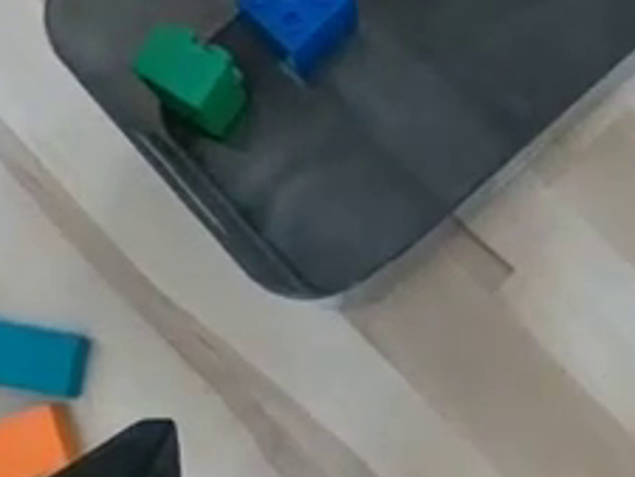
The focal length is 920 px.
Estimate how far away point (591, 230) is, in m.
0.34
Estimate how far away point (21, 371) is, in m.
0.34
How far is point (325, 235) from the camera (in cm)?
34.8
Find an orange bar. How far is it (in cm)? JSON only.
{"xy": [4, 455], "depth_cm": 33.3}
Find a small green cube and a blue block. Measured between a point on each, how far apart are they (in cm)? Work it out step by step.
Small green cube: at (184, 66), depth ≈ 32.4 cm
Blue block: at (297, 7), depth ≈ 33.8 cm
Gap across the image ≈ 4.7 cm
Depth gap = 33.8 - 32.4 = 1.4 cm
Total distance = sqrt(gap across the image^2 + depth gap^2) = sqrt(4.7^2 + 1.4^2) = 4.9 cm
